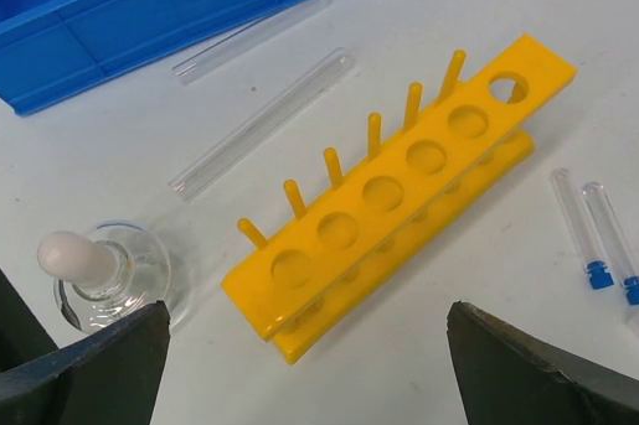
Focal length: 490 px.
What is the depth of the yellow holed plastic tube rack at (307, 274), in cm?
27.8
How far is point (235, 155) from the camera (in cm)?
38.6
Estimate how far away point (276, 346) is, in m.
0.330
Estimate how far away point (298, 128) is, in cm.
38.6
